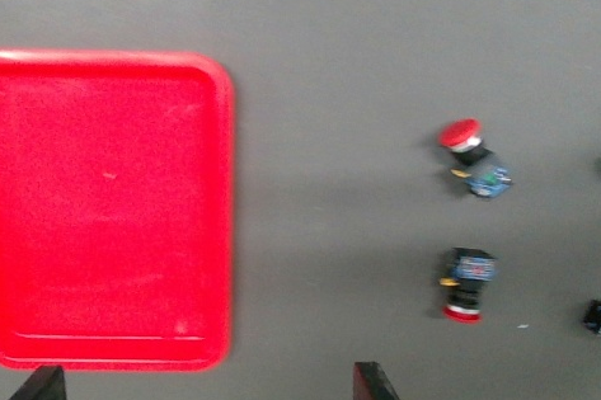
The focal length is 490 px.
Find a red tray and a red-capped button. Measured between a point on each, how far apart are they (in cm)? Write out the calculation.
Red tray: pixel (93, 156), depth ≈ 49.2 cm
Red-capped button: pixel (460, 131), depth ≈ 47.3 cm
Offset in the image plane ≈ 36.0 cm
Depth offset = 49.2 - 47.3 = 1.9 cm
Straight-line distance = √(offset in the image plane² + depth offset²) = √(36.0² + 1.9²) = 36.1 cm
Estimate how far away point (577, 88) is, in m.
0.486
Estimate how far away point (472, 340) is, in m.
0.566
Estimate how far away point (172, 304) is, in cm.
53.9
